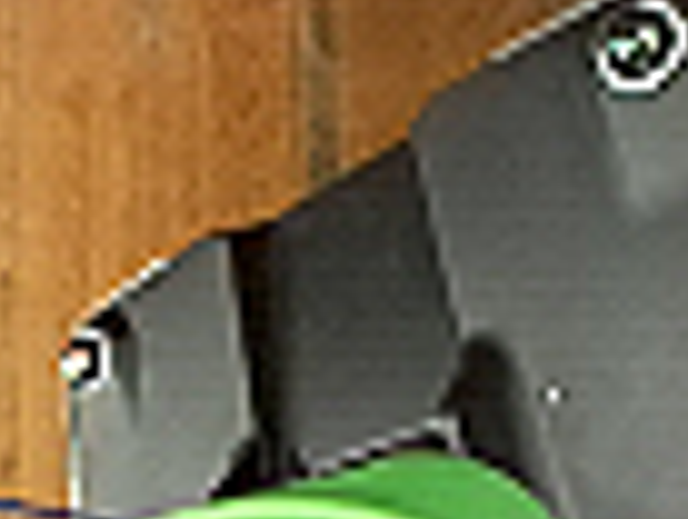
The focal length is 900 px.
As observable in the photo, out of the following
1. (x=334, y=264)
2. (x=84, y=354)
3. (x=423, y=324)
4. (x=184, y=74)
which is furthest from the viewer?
(x=184, y=74)

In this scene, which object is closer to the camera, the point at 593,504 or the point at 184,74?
the point at 593,504

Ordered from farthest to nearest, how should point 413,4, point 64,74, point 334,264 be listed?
point 64,74 > point 413,4 > point 334,264

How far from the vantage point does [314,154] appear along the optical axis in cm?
105.0

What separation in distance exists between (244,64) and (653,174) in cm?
72.5

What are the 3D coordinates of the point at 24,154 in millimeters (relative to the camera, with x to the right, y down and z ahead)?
(-455, -149, 1408)

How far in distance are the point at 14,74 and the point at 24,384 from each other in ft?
1.51

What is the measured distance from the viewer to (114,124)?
128.2 centimetres

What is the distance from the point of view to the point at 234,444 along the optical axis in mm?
677

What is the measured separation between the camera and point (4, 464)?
1363mm

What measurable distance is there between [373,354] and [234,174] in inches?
21.16

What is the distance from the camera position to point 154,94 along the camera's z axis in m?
1.23

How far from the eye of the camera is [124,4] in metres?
1.29

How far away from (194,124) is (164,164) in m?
0.07

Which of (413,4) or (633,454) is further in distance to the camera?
(413,4)

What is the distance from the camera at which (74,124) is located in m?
1.34

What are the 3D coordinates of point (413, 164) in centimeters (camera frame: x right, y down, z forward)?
(5.3, -6.9, 66.8)

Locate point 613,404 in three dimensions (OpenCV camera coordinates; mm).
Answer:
(149, 80, 481)

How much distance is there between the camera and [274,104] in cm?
109.7

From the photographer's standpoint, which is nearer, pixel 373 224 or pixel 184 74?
pixel 373 224

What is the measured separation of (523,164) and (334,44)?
1.762 ft

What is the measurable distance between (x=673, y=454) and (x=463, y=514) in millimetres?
354

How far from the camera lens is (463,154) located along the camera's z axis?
0.59m
